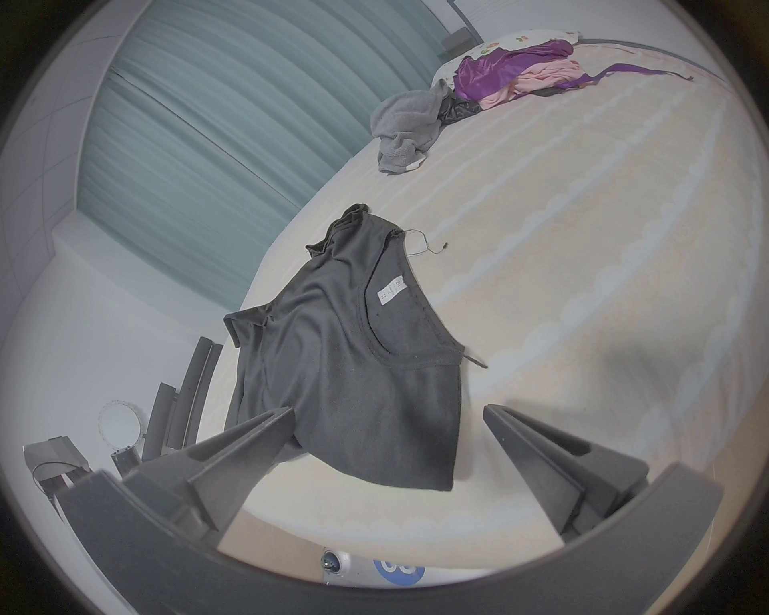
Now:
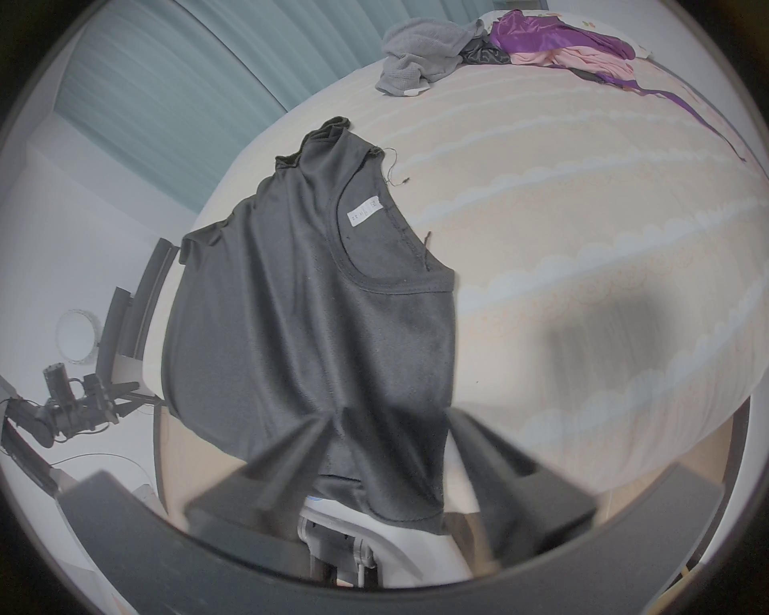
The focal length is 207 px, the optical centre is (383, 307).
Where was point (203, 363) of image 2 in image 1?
hidden
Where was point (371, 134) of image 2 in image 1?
[391, 214]
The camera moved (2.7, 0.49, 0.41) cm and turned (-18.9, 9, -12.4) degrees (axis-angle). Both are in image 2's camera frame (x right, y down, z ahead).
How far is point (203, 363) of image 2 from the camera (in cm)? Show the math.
Match in image 1: hidden, so can't triangulate
Depth ≈ 22.1 cm
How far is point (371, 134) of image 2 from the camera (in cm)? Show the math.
Match in image 1: (391, 214)
Lens distortion: too large to triangulate
Depth ≈ 23.0 cm
